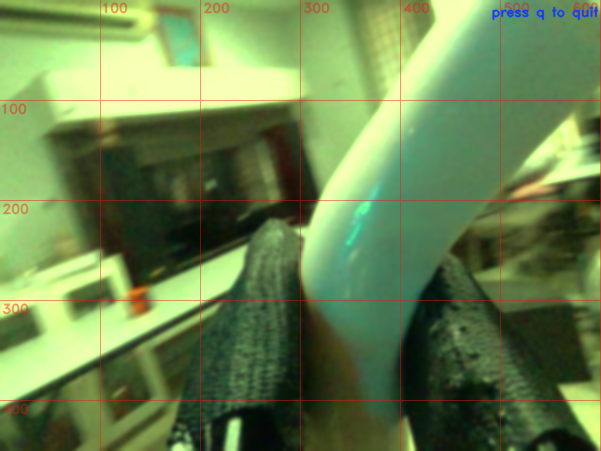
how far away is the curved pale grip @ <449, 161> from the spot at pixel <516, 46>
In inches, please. About 0.8 inches.
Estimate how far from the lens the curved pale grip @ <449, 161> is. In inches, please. About 2.6 inches.
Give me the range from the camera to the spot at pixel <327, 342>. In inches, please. About 2.9 inches.
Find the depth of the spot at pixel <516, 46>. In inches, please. About 2.5 inches.
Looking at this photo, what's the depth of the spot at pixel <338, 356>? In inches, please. About 2.8 inches.
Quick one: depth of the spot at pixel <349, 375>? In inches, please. About 2.9 inches.
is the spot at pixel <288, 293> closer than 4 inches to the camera Yes.
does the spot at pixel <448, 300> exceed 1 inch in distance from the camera Yes.
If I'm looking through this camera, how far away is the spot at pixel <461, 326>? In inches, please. About 2.5 inches.
